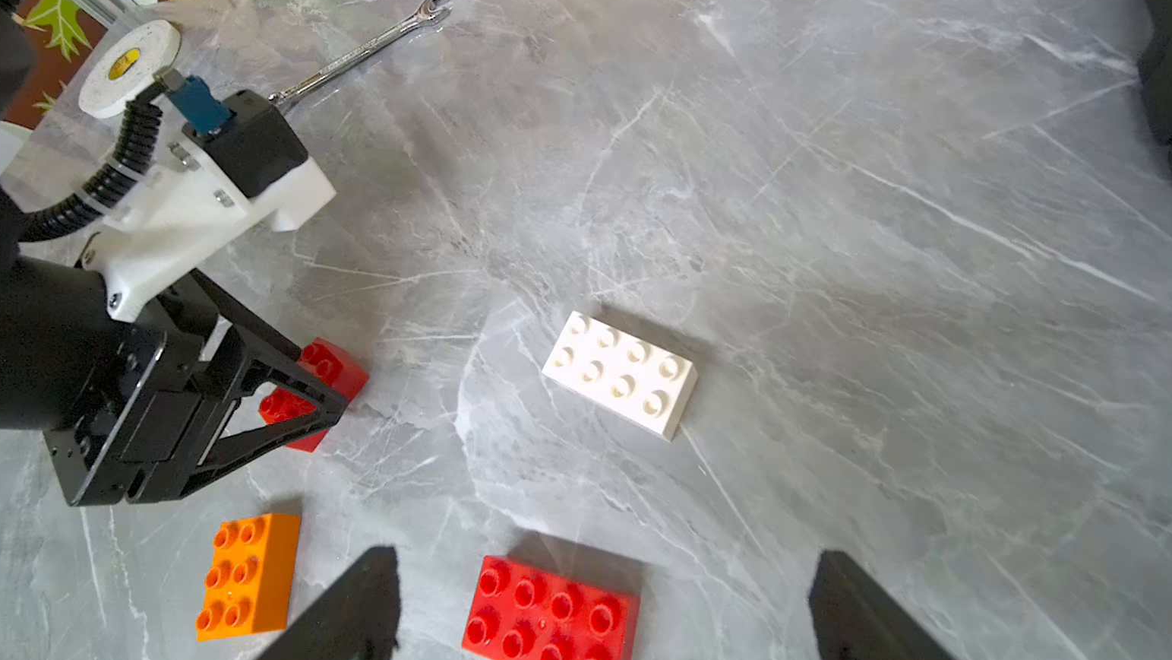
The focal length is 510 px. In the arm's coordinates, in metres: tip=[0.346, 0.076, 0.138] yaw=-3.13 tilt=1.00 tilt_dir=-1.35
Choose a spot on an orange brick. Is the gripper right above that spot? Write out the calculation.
Orange brick: pixel (251, 577)
Going straight down, the gripper lands at: (706, 584)
Error right in the picture ≈ -0.210 m
Error up in the picture ≈ 0.000 m
Picture right, in the arm's axes = (cos(yaw), sin(yaw)) = (cos(-3.13), sin(-3.13)) = (-1.000, -0.012)
Picture up, in the arm's axes = (-sin(yaw), cos(yaw)) = (0.012, -1.000)
Move = error right × picture right + error up × picture up = -0.210 × (-1.000, -0.012) + 0.000 × (0.012, -1.000) = (0.210, 0.003) m
Target = tip + move = (0.346, 0.076) + (0.210, 0.003) = (0.556, 0.079) m
Distance to move = √(0.210² + 0.003²) = 0.210 m
Lined up (within 0.02 m)? 0.210 ≥ 0.02, so no
